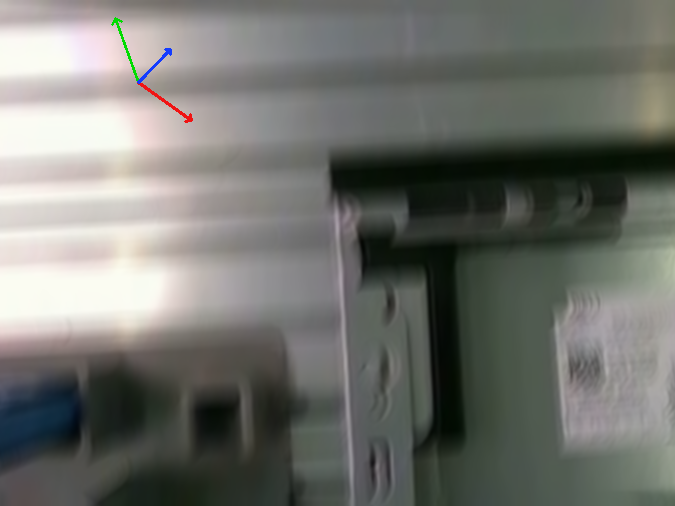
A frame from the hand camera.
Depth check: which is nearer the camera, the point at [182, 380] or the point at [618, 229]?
The point at [618, 229].
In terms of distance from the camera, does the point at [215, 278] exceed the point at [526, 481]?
Yep.
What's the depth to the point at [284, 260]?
38.1 cm.
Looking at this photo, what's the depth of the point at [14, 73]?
39.3 cm.
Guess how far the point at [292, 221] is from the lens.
38.2 cm.
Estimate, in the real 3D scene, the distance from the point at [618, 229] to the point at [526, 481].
7.5 cm.
